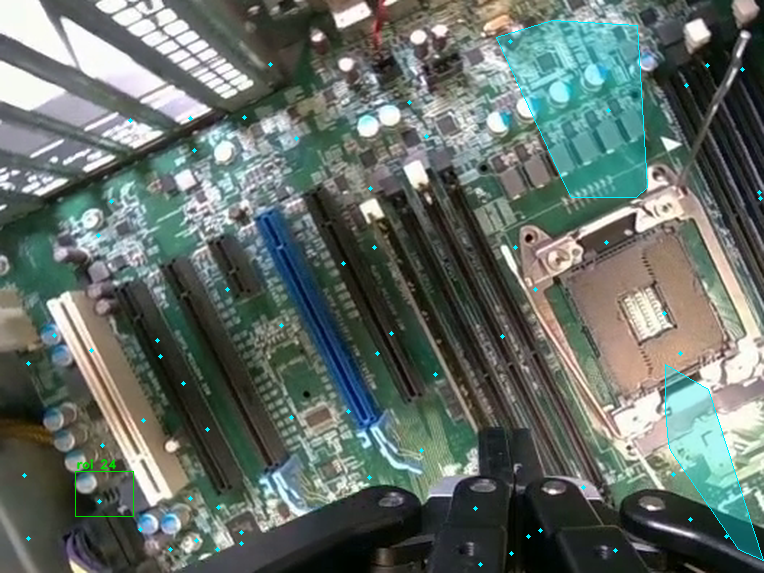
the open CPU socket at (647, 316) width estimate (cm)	7.7
